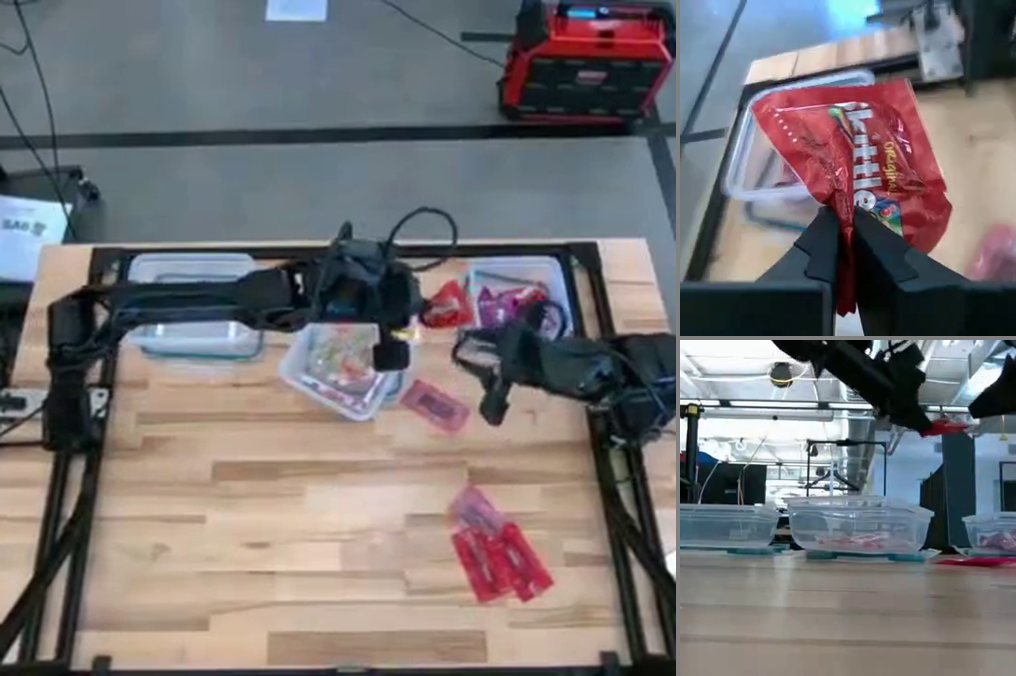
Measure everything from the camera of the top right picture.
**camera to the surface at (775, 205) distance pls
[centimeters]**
37.4 cm

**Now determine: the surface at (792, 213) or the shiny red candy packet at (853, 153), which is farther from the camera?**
the surface at (792, 213)

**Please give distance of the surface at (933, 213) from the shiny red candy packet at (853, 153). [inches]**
1.5 in

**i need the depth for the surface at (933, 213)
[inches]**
4.6 in

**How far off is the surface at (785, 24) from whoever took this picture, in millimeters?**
2045 mm

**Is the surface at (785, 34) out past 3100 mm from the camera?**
no

